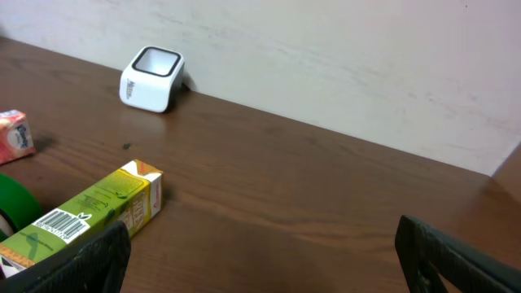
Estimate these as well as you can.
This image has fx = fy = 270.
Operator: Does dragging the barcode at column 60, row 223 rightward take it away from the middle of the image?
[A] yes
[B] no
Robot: [B] no
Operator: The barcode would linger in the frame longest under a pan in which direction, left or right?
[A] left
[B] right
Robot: [A] left
